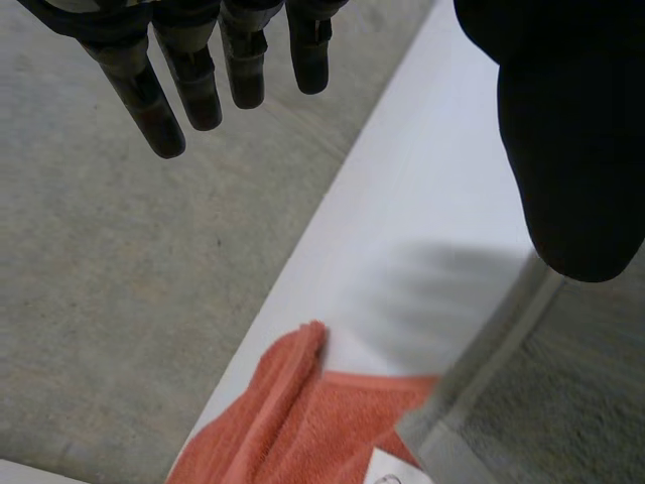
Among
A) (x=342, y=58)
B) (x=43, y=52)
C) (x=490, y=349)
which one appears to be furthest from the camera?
(x=342, y=58)

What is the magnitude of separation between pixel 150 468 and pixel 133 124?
474mm

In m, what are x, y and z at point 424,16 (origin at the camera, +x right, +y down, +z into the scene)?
(0.165, -0.374, 0.641)

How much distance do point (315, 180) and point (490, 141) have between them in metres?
0.338

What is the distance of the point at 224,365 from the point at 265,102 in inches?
15.19

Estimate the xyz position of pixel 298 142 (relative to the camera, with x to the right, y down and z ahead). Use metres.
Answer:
(-0.037, -0.153, 0.588)

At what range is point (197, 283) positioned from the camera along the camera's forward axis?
55.5 centimetres

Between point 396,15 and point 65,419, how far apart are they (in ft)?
2.480

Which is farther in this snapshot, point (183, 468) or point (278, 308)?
point (278, 308)

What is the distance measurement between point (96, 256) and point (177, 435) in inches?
10.88

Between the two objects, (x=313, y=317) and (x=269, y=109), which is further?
(x=269, y=109)

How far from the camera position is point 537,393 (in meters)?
0.166

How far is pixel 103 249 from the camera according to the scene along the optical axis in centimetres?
51.0

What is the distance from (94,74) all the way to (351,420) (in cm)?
50.9

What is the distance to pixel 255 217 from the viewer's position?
0.575 m

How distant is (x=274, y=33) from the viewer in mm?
563

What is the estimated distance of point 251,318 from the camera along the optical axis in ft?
1.917

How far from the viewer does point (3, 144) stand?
465 millimetres

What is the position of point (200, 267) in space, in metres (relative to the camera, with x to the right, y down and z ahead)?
(-0.173, 0.031, 0.554)

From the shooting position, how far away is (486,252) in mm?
236

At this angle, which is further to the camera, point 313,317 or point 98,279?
point 98,279

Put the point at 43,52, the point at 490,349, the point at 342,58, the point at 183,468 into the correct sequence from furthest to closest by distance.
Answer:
the point at 342,58 > the point at 43,52 > the point at 183,468 > the point at 490,349

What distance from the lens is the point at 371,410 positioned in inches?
9.12
